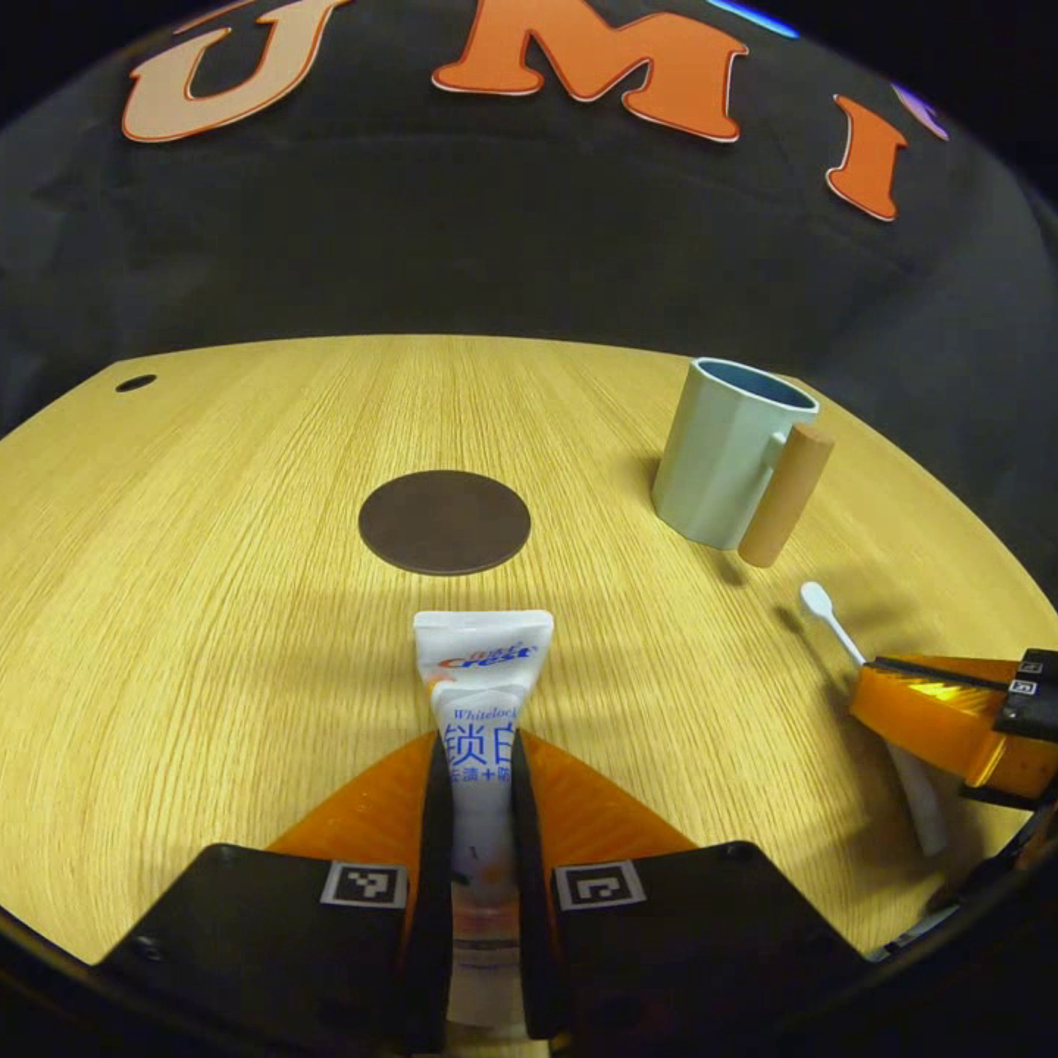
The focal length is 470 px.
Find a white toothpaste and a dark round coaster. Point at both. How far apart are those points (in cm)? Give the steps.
White toothpaste: at (482, 691), depth ≈ 13.9 cm
Dark round coaster: at (444, 522), depth ≈ 26.0 cm
Offset in the image plane ≈ 6.8 cm
Depth offset = 26.0 - 13.9 = 12.1 cm
Distance = √(offset in the image plane² + depth offset²) = √(6.8² + 12.1²) = 13.9 cm
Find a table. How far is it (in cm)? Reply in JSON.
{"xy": [124, 588], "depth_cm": 20.1}
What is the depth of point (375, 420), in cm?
36.7
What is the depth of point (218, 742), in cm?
14.6
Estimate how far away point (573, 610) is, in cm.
21.5
